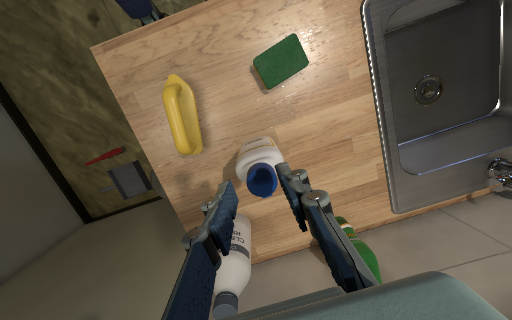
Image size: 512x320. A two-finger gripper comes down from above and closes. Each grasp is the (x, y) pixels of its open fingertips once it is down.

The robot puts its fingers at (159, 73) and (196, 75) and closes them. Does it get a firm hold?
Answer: No

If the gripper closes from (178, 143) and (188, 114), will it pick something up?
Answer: No

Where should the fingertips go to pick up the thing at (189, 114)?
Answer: [[162, 125], [199, 114]]

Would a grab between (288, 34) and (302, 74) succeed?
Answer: Yes

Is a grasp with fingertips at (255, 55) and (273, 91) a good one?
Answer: Yes

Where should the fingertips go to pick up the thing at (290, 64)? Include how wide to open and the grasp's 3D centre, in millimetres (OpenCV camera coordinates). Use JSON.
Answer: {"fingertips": [[268, 43], [289, 84]], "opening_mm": 87, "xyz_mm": [48, -196, 389]}

